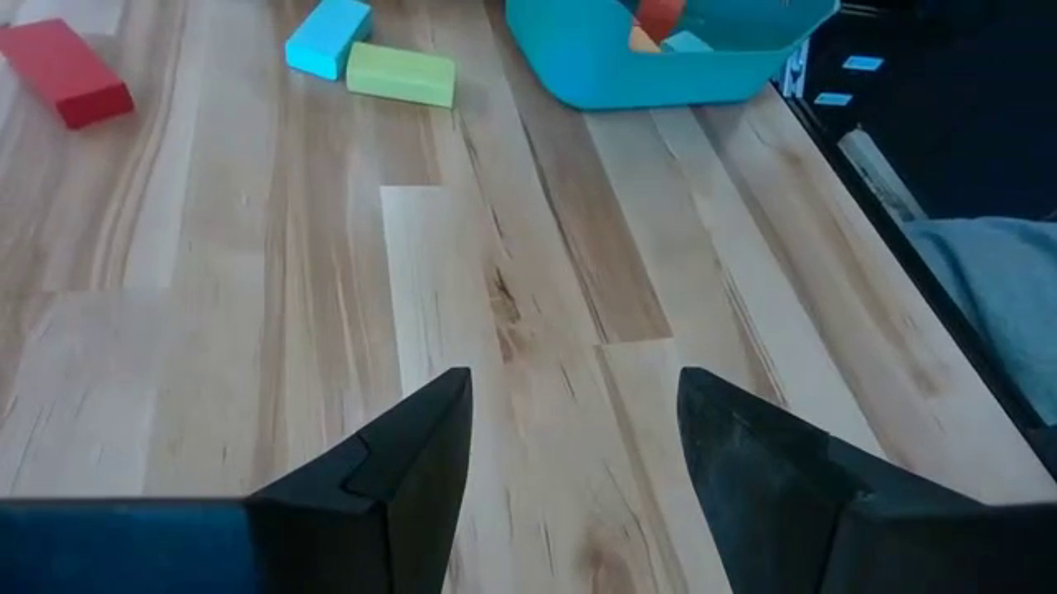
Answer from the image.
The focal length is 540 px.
Tell me how long the green block at (390, 73) is, end to end. Use mm.
roughly 60 mm

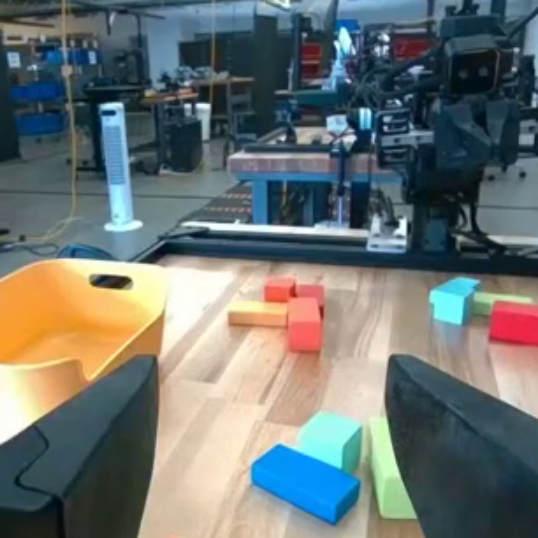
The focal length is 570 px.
Tell me how long the blue block at (306, 482) is, end to end. Use mm.
roughly 61 mm

